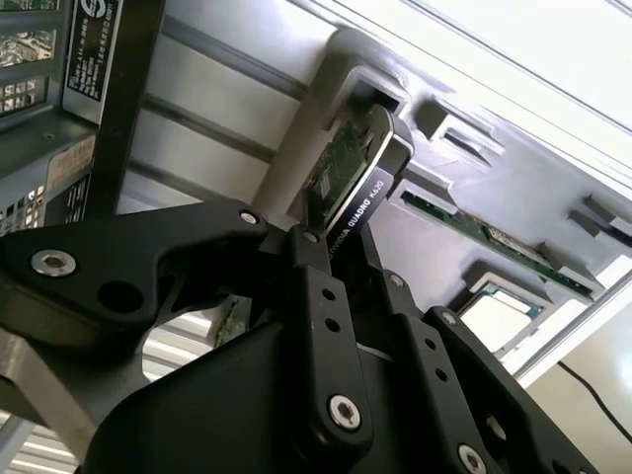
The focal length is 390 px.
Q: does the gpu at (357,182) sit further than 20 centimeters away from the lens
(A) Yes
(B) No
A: B
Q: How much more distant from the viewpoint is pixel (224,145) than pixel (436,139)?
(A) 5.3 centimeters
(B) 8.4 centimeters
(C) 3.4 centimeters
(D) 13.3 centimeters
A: C
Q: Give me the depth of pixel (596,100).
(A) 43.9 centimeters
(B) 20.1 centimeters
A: B
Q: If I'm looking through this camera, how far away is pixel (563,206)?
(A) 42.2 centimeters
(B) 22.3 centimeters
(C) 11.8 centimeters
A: B
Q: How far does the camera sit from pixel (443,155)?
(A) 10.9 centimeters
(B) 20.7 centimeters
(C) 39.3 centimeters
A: B
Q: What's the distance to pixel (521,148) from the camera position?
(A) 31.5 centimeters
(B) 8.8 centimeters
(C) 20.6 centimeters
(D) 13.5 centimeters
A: C
